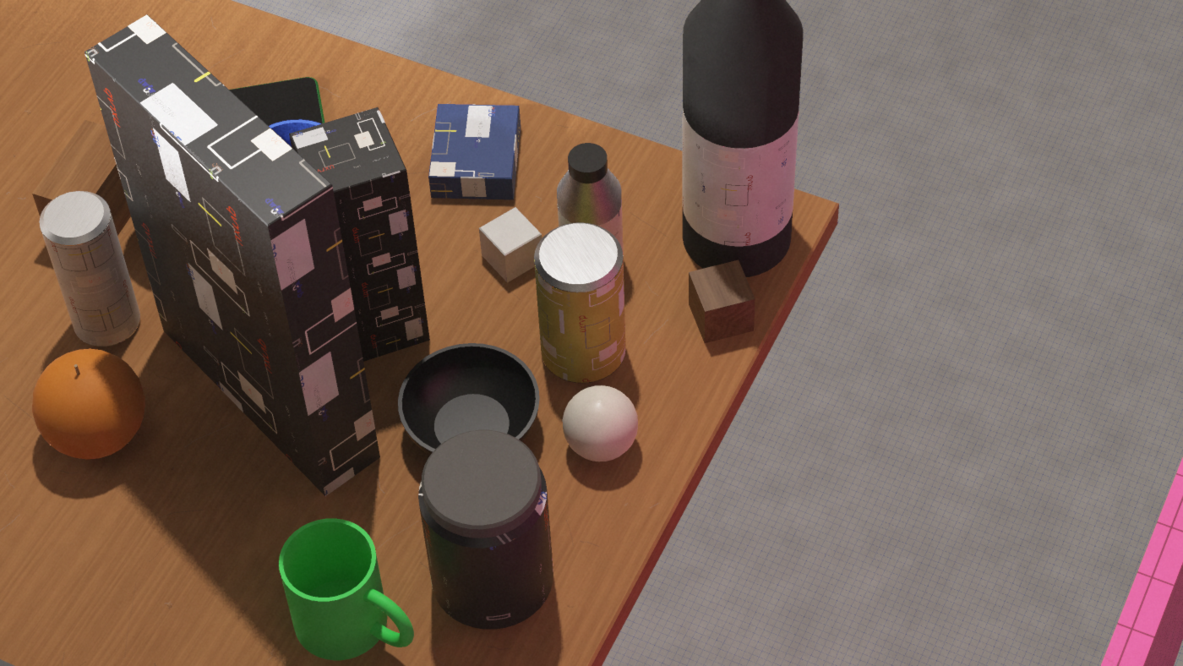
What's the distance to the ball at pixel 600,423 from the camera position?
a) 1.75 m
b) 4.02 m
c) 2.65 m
a
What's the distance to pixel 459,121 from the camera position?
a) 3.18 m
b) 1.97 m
b
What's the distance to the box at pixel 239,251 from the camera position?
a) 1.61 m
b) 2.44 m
a
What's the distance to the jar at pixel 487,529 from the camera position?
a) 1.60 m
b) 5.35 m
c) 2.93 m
a
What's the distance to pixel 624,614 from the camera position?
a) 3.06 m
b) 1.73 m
b
